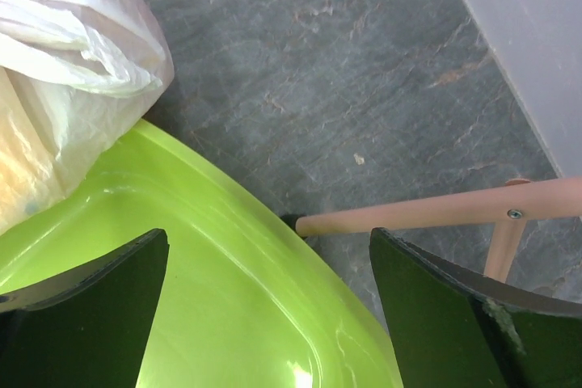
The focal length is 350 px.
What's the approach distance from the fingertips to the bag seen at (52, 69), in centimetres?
approximately 3.3 centimetres

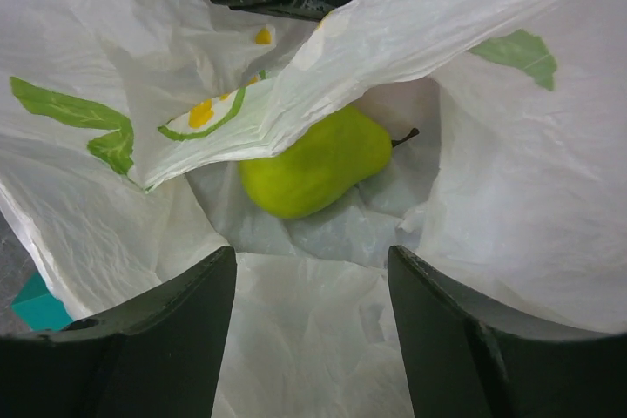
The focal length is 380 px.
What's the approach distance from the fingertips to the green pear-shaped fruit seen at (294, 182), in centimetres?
approximately 4.5 centimetres

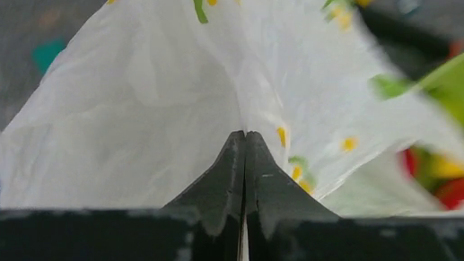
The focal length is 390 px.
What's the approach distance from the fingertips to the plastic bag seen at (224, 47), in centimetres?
approximately 5.7 centimetres

